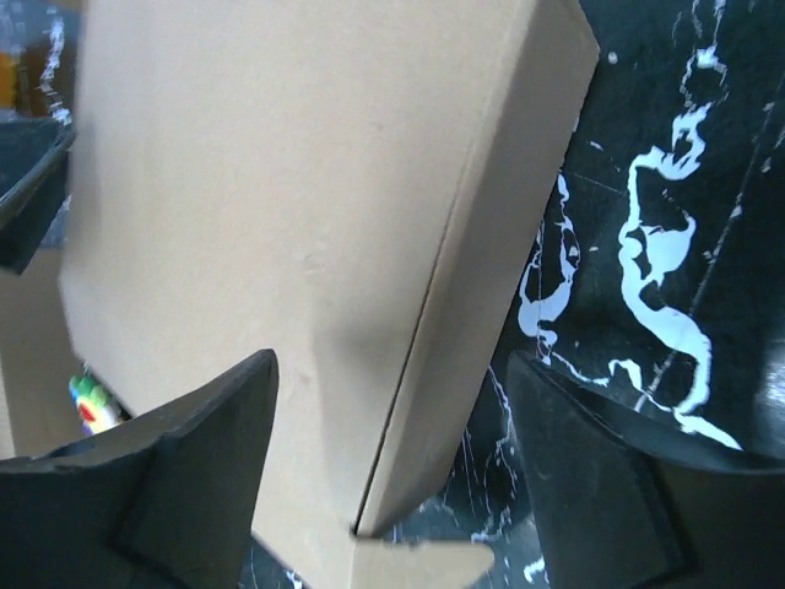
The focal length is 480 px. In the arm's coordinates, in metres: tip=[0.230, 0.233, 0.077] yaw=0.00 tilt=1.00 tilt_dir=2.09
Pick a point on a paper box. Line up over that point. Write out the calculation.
Paper box: pixel (314, 180)
Spot straight below the gripper: (391, 362)
Gap right in the picture ≈ -0.030 m
Gap up in the picture ≈ 0.059 m
Picture right, in the arm's axes = (cos(yaw), sin(yaw)) = (cos(0.00), sin(0.00)) = (1.000, 0.000)
Picture up, in the arm's axes = (-sin(yaw), cos(yaw)) = (0.000, 1.000)
Move = gap right * picture right + gap up * picture up = -0.030 * (1.000, 0.000) + 0.059 * (0.000, 1.000) = (-0.030, 0.059) m
New position = tip + move = (0.230, 0.233) + (-0.030, 0.059) = (0.200, 0.292) m
Length of the move = sqrt((-0.030)^2 + 0.059^2) = 0.066 m
Lined up before the move (within 0.02 m)? 0.066 >= 0.02, so no
